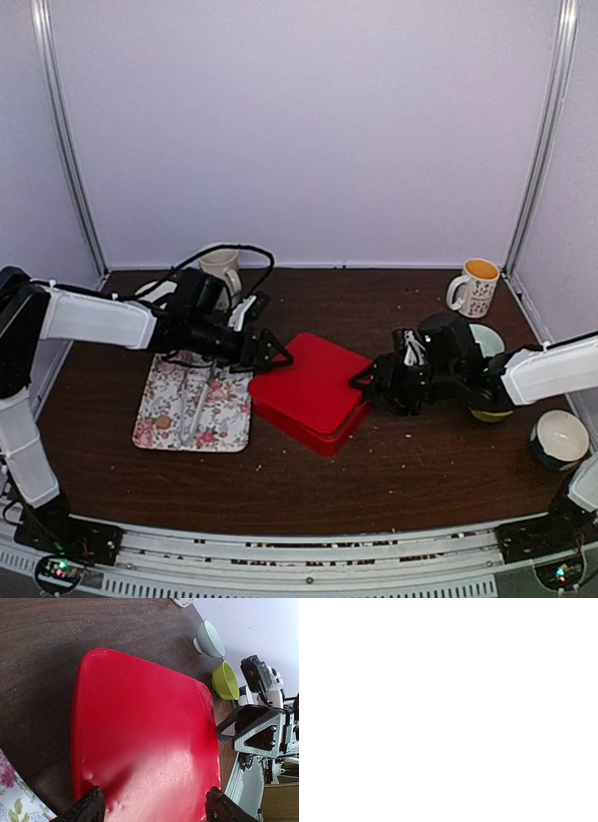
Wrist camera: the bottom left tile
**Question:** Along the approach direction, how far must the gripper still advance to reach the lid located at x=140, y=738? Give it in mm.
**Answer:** 42 mm

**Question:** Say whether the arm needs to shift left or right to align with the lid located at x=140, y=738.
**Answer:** left

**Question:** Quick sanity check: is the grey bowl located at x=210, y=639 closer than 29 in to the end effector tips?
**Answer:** yes

